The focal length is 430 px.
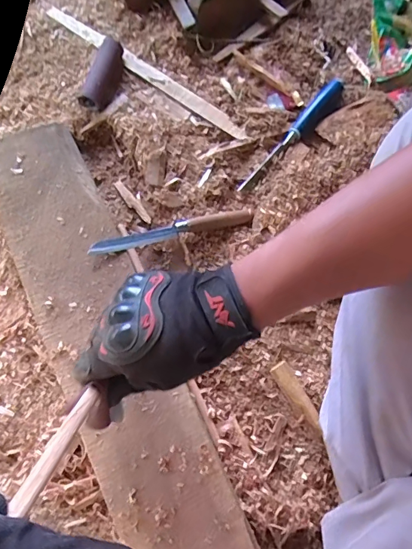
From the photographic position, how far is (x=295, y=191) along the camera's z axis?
578 millimetres

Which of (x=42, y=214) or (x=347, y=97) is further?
(x=347, y=97)

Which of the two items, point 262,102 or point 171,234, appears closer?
point 171,234

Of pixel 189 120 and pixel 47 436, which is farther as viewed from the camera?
pixel 189 120

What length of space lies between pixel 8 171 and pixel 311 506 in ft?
1.734

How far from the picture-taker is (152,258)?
544mm

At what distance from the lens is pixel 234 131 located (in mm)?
600

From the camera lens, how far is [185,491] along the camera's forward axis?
1.390 ft

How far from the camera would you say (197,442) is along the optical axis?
43.9cm

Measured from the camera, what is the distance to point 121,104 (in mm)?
600

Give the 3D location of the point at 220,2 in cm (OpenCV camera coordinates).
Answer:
(2.2, -40.4, 64.1)

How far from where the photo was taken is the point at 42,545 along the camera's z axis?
188mm

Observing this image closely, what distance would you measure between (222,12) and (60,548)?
2.282ft

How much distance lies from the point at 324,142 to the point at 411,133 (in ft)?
0.789

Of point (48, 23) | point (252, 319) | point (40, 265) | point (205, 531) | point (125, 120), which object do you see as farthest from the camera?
point (48, 23)

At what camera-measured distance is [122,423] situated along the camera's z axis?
440 mm

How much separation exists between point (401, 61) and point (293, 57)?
15.8cm

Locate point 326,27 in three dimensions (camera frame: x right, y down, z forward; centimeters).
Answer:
(19.0, -38.7, 67.6)

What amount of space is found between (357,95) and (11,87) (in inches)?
19.57

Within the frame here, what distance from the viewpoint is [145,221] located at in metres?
0.564

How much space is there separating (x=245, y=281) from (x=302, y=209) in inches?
11.28

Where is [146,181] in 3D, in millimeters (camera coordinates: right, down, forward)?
(-79, -123, 569)

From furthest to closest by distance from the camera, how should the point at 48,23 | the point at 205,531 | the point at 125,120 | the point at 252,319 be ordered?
1. the point at 48,23
2. the point at 125,120
3. the point at 205,531
4. the point at 252,319
